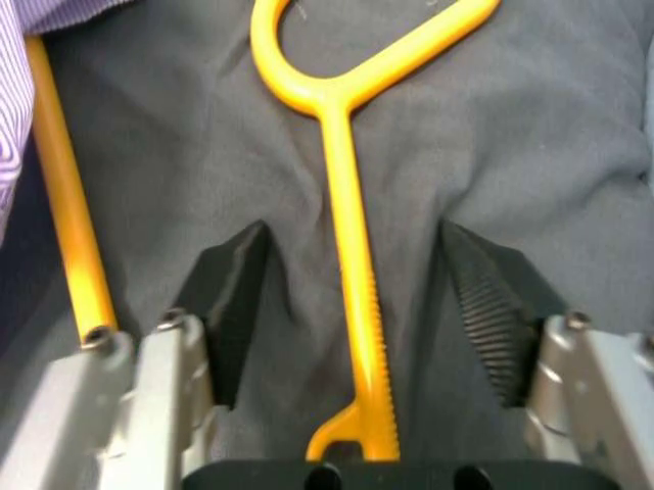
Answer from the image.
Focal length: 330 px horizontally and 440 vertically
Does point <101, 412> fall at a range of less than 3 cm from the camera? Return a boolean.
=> False
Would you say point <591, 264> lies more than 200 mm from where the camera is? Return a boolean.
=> False
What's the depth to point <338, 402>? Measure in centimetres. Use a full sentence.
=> Measured from the camera, point <338, 402> is 13.1 cm away.
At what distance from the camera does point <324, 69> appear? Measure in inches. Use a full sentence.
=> The estimated depth of point <324, 69> from the camera is 6.1 in.
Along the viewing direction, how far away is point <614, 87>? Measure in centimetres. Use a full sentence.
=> Relative to the camera, point <614, 87> sits at a depth of 14.8 cm.
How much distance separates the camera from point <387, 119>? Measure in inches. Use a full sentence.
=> Measured from the camera, point <387, 119> is 5.8 in away.
